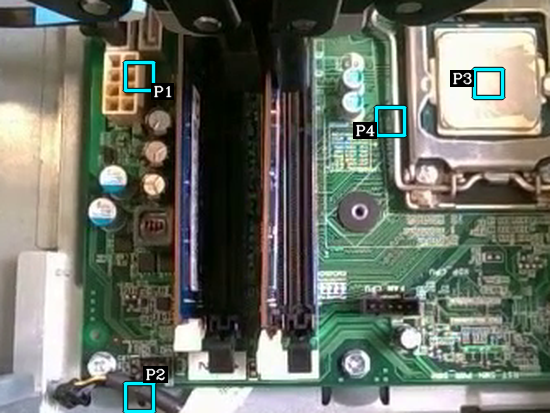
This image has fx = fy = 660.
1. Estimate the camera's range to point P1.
0.189 meters
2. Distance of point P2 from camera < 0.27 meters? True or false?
true
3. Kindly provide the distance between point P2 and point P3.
0.134 meters
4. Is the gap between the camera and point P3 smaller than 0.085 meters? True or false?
false
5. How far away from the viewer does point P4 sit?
0.191 meters
